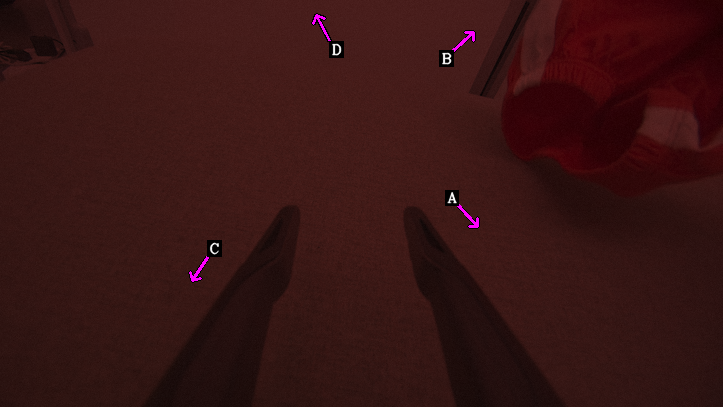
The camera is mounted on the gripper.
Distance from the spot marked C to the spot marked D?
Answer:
623 mm
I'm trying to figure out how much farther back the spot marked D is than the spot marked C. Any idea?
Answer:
462 mm
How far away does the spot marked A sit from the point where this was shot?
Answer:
176 mm
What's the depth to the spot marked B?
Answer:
589 mm
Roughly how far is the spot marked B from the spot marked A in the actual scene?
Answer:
576 mm
